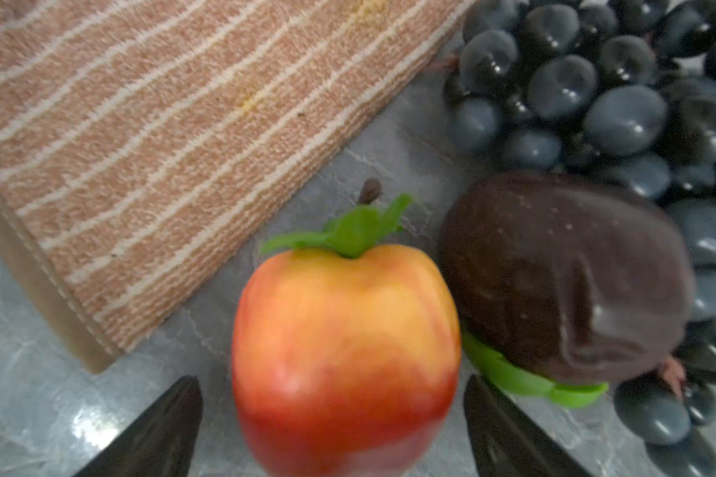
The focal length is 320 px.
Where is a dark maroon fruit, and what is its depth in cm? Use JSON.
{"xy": [561, 274], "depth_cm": 7.3}
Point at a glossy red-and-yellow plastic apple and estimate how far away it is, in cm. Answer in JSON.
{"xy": [344, 313], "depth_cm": 6.5}
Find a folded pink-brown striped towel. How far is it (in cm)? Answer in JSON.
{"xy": [177, 91], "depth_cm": 10.4}
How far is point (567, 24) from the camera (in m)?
0.100
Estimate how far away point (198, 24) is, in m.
0.109
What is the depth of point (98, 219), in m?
0.095
